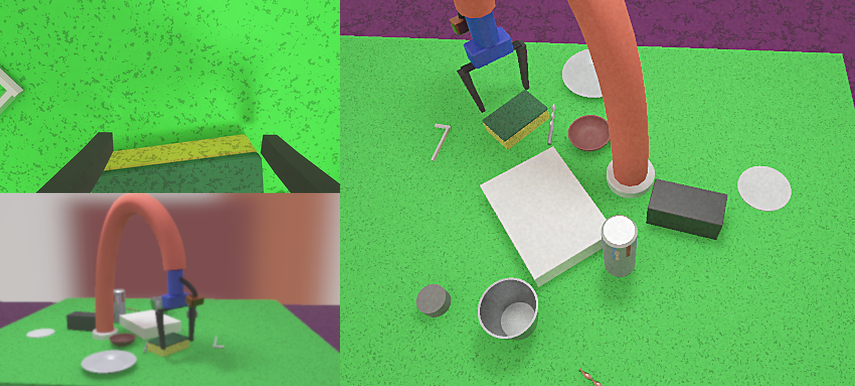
depth of the spot at pixel column 126, row 48
A) 4.3 in
B) 9.3 in
C) 6.3 in
C) 6.3 in
depth from camera for the spot at pixel column 34, row 132
A) 14.6 in
B) 7.1 in
B) 7.1 in
Depth-wise, the spot at pixel column 265, row 163 or the spot at pixel column 199, row 154: which comes first?
A) the spot at pixel column 199, row 154
B) the spot at pixel column 265, row 163
A) the spot at pixel column 199, row 154
How far is the spot at pixel column 167, row 146 from where the picture was taken?
A) 6.8 in
B) 11.8 in
A) 6.8 in
Say whether the spot at pixel column 179, row 90 is located less than 14 in from the camera that shot this.
A) Yes
B) No
A) Yes
Tell me the distance between the camera and the spot at pixel column 77, row 95.
A) 3.6 in
B) 6.7 in
B) 6.7 in
